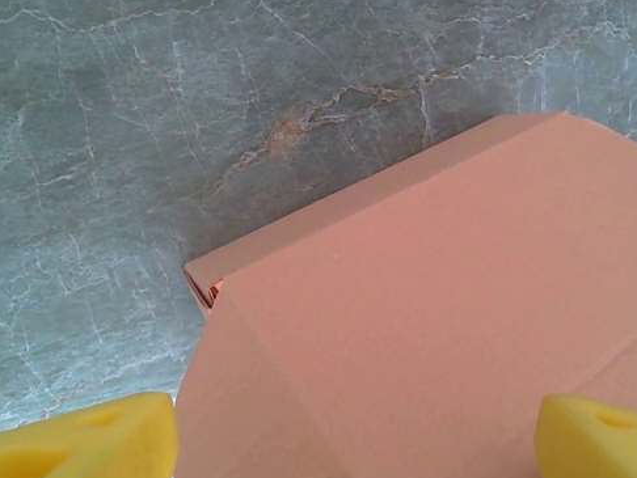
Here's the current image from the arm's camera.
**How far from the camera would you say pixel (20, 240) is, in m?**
Around 0.157 m.

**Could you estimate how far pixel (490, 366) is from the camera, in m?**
Around 0.116 m.

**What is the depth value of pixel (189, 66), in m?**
Around 0.166 m.

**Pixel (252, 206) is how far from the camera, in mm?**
Around 186 mm.

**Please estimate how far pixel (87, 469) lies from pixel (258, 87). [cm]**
Around 13.7 cm.

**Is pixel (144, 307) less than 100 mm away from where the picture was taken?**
No.

